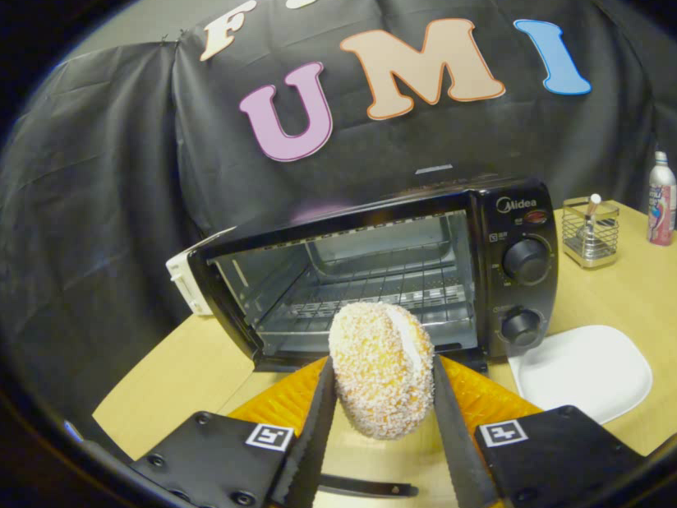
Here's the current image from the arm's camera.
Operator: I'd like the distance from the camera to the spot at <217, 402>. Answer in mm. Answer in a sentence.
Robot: The spot at <217, 402> lies at roughly 279 mm from the camera.
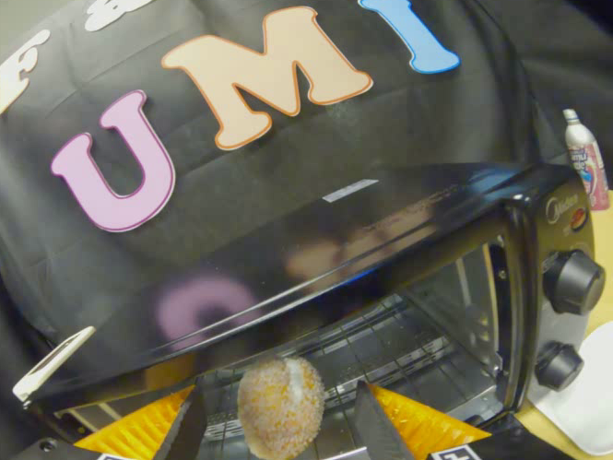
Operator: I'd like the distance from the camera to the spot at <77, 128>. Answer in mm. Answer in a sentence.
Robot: The spot at <77, 128> lies at roughly 503 mm from the camera.
